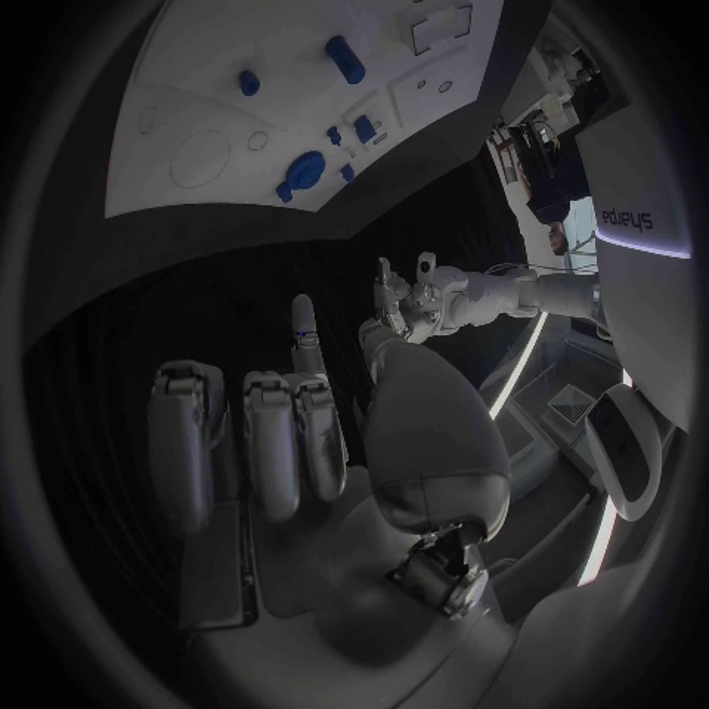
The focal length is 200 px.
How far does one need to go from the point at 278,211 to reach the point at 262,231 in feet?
0.163

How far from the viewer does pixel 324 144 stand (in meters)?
0.212

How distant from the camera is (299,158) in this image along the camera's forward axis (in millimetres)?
212

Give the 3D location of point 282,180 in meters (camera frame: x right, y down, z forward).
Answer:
(-0.099, -0.205, 0.239)

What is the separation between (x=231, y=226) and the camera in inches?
10.09

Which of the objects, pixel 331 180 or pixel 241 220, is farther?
pixel 331 180

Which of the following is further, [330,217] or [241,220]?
[330,217]

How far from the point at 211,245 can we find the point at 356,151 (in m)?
0.272

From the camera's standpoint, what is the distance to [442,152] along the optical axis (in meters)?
0.396

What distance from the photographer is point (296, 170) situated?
0.716 ft

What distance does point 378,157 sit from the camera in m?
0.312

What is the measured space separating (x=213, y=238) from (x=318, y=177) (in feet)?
0.592

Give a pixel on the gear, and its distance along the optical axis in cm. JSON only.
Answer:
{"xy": [305, 167], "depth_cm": 22.0}

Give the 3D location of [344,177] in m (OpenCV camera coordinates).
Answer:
(-0.009, -0.255, 0.303)

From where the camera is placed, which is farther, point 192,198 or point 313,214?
point 313,214

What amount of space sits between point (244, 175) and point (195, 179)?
0.063 m

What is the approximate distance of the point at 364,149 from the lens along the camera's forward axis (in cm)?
26.8

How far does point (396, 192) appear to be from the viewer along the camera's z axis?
567 mm
